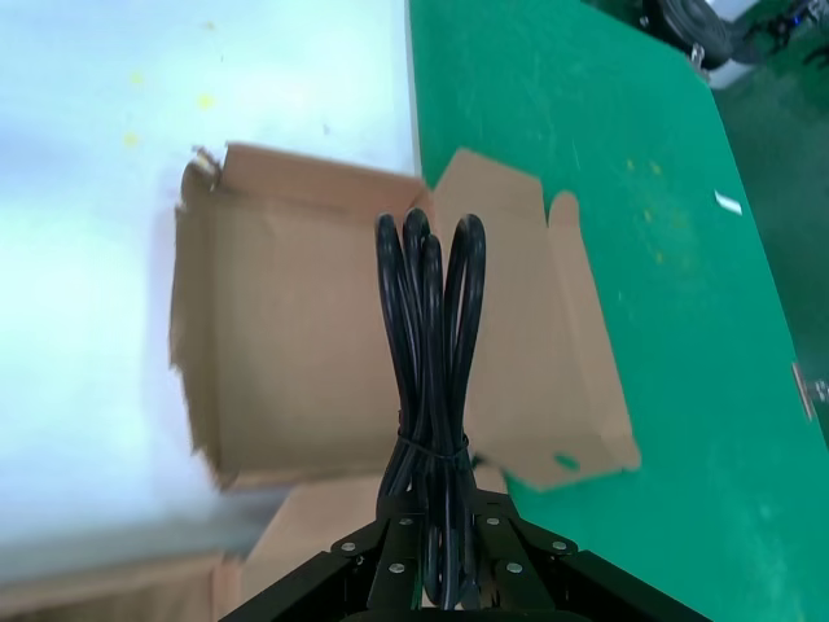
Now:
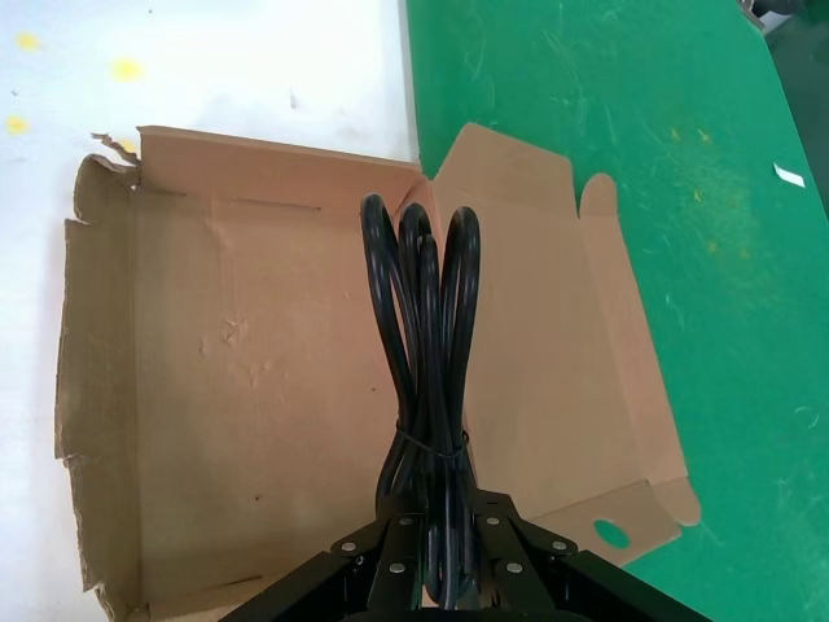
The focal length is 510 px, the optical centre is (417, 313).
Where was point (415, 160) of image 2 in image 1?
[418, 174]
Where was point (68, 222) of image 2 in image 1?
[176, 210]
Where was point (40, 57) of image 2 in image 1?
[145, 91]
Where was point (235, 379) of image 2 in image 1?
[283, 331]
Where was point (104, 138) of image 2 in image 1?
[199, 150]
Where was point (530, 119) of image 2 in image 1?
[510, 149]
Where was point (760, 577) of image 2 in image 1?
[690, 517]
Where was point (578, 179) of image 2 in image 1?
[547, 196]
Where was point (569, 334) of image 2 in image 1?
[537, 316]
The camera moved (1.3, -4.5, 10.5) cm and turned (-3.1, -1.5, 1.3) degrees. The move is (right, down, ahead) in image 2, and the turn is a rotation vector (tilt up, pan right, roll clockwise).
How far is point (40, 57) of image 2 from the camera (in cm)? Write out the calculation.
Same point in image 1: (145, 91)
Lens distortion: small
With the camera's turn undone = (145, 91) rotated by (3.1, 1.5, -1.3) degrees = (150, 67)
Parallax in x = 150 - 40 = 110 px
Pixels from centre = 150 - 417 = -267 px
Depth = (focal length × move right - pixels from centre × move ahead) / parallax = (510 × 1.3 - (-267) × 10.5) / 110 = (663 - (-2803.5)) / 110 = 3466.5 / 110 = 31.5 cm
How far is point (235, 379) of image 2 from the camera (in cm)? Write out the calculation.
Same point in image 1: (283, 331)
Lens distortion: small
With the camera's turn undone = (283, 331) rotated by (3.1, 1.5, -1.3) degrees = (297, 306)
Parallax in y = 306 - 379 = -73 px
Pixels from centre = 306 - 313 = -7 px
Depth = (focal length × move down - pixels from centre × move ahead) / parallax = (510 × (-4.5) - (-7) × 10.5) / (-73) = (-2295 - (-73.5)) / (-73) = -2221.5 / (-73) = 30.4 cm
